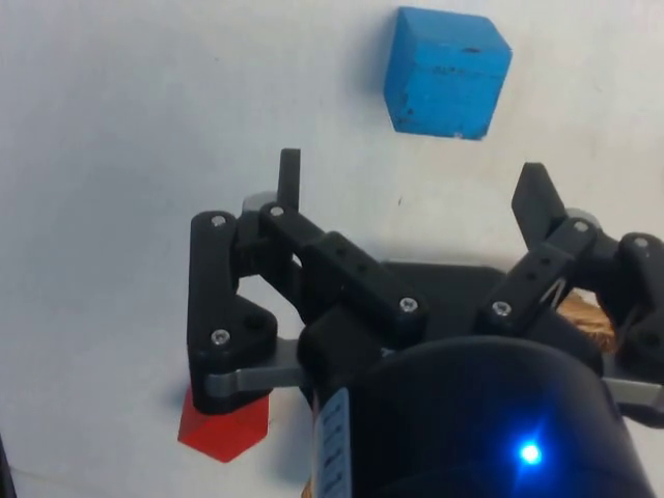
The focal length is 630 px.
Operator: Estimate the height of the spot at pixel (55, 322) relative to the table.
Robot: 0.000 metres.
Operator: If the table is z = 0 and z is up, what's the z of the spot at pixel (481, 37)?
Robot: 0.033 metres.
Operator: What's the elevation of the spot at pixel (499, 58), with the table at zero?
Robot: 0.050 metres.
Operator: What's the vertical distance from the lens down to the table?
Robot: 0.353 metres.
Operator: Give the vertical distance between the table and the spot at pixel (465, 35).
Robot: 0.033 metres.
